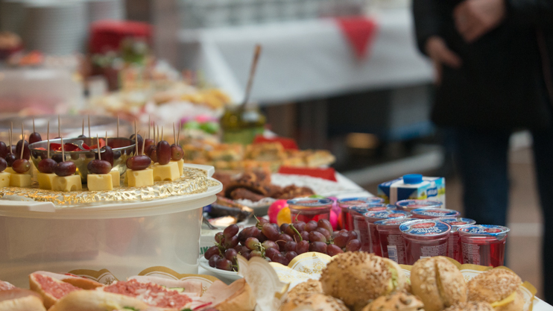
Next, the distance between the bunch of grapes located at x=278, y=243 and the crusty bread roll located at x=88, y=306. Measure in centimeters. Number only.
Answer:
33.5
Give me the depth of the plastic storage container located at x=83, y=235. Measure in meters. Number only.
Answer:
1.328
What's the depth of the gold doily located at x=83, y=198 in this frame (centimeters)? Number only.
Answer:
129.6
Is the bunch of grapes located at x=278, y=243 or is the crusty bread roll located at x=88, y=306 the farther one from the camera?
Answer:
bunch of grapes
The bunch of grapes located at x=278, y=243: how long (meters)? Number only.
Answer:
0.210
